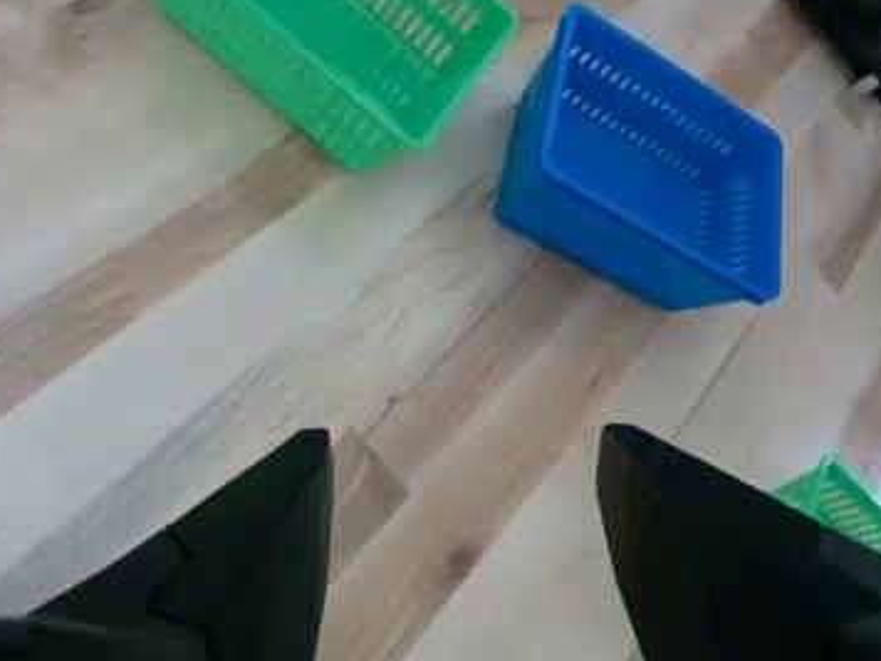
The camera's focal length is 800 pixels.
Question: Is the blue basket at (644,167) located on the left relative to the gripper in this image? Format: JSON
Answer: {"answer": false}

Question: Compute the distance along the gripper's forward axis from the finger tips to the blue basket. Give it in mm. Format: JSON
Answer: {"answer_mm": 386}

